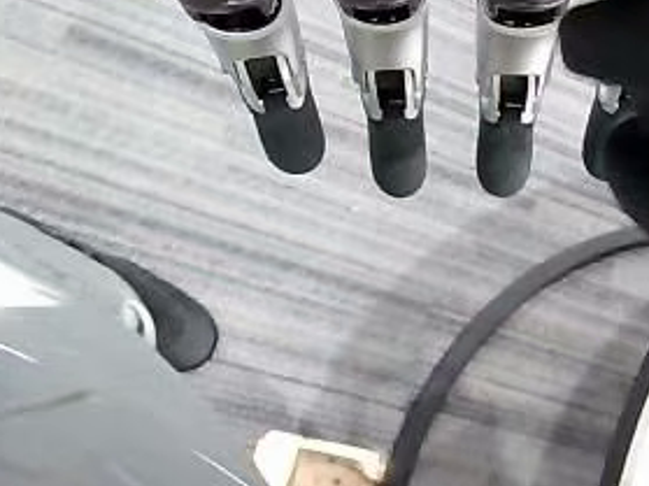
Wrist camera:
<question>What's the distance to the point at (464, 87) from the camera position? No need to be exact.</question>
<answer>About 71 cm from the camera.</answer>
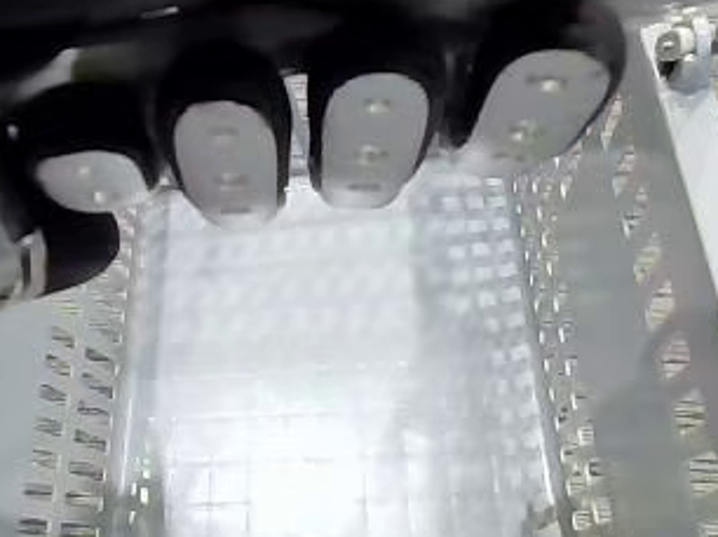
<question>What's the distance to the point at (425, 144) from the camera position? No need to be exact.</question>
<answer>About 8 cm from the camera.</answer>
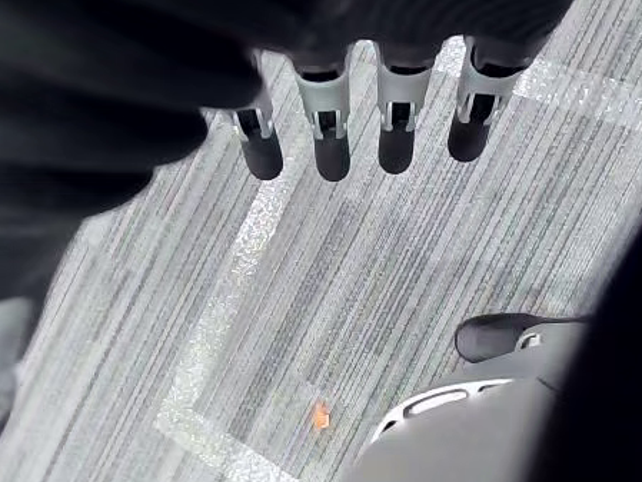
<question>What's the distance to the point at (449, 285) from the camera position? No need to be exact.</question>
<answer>About 57 cm from the camera.</answer>
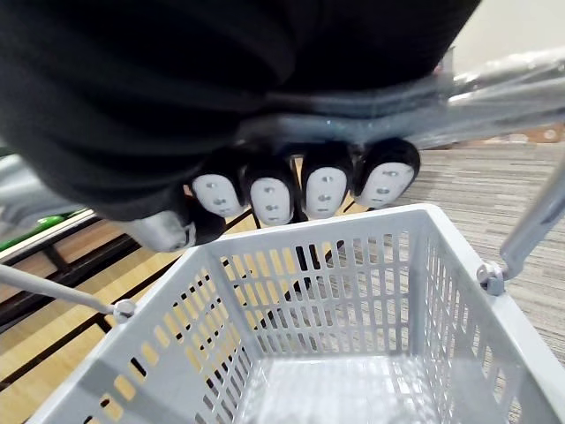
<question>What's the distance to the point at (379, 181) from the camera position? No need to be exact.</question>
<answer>About 8 cm from the camera.</answer>
